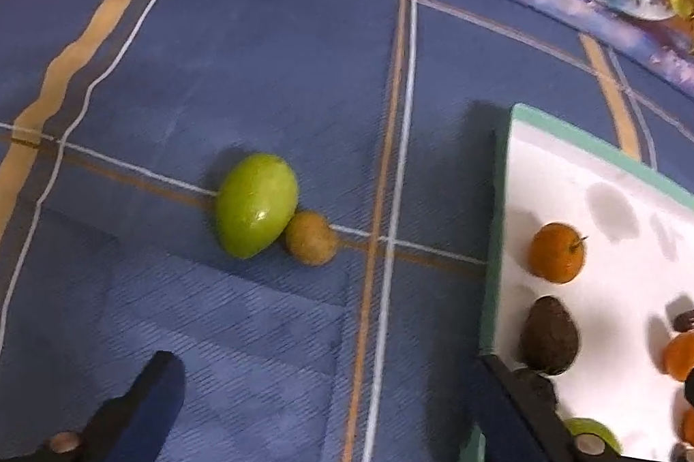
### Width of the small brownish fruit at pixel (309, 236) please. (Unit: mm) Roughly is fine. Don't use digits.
twenty-six millimetres

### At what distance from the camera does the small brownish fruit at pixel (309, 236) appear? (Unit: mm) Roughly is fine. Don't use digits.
one hundred ninety-five millimetres

